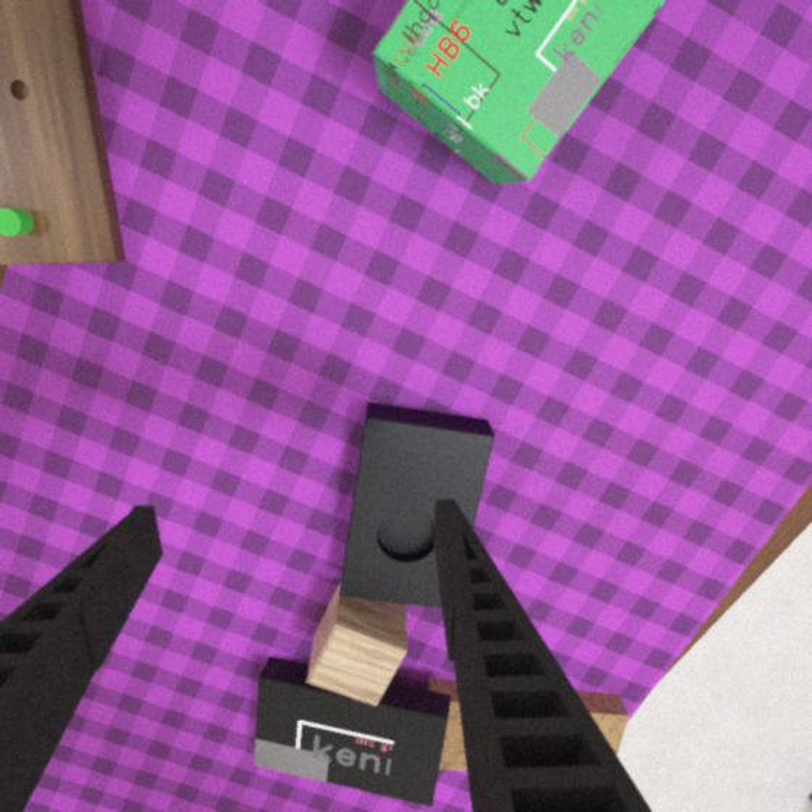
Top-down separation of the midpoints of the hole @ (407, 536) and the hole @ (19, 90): 8.3 inches
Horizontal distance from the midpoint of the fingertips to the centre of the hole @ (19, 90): 6.2 inches
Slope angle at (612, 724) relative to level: 0°
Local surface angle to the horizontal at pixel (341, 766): 10°
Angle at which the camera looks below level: 71°
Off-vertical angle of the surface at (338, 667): 90°
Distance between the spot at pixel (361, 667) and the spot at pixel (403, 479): 3.3 inches
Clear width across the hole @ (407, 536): 1.0 inches
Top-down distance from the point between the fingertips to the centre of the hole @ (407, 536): 2.2 inches
